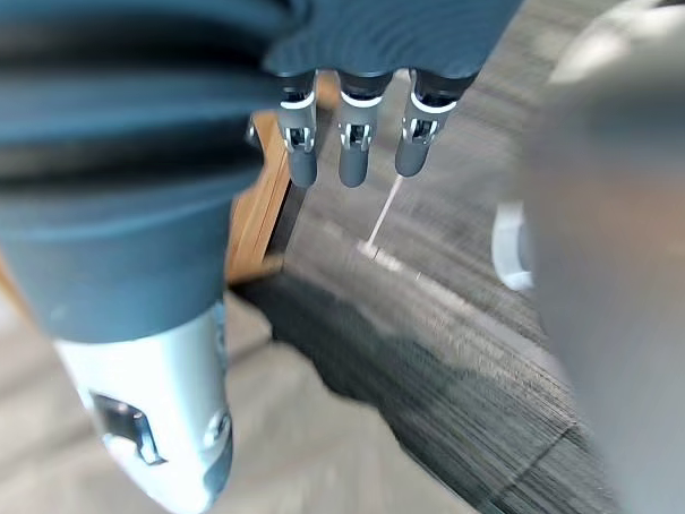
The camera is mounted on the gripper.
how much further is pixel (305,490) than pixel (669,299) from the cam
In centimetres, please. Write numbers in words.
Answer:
Twenty-five centimetres.
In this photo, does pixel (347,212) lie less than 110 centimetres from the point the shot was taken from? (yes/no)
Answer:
Yes.
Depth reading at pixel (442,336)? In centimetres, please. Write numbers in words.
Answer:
Sixty-one centimetres.
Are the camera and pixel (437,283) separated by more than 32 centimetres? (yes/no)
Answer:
Yes.
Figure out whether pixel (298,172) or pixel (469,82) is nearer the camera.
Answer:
Pixel (469,82).
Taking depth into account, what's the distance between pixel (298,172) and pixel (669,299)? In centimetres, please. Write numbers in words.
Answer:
Sixteen centimetres.
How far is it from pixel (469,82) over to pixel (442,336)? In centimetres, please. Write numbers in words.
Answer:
Fifty-seven centimetres.
